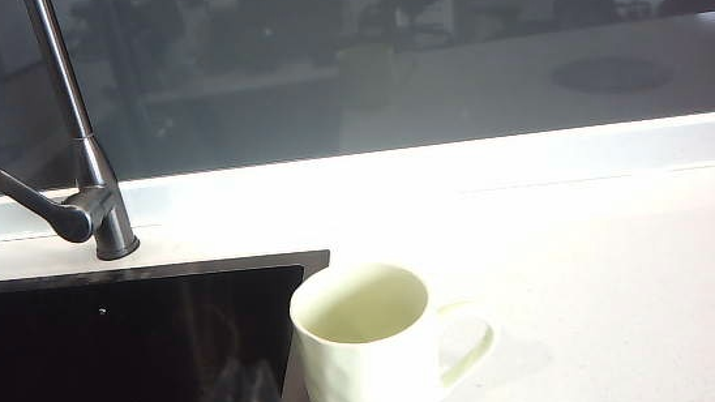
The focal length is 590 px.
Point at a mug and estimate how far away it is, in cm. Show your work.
Position in the image: (376, 373)
Endpoints: (296, 290), (441, 401)
Size in the image = √((441 - 296)² + (401 - 290)²) = 183 px
True size ≈ 11.5 cm
Distance = focal length × true size / size in the image = 590 × 11.5 / 183 = 37.1 cm
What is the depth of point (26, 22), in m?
0.679
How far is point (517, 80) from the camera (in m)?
0.655
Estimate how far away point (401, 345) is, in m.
0.338
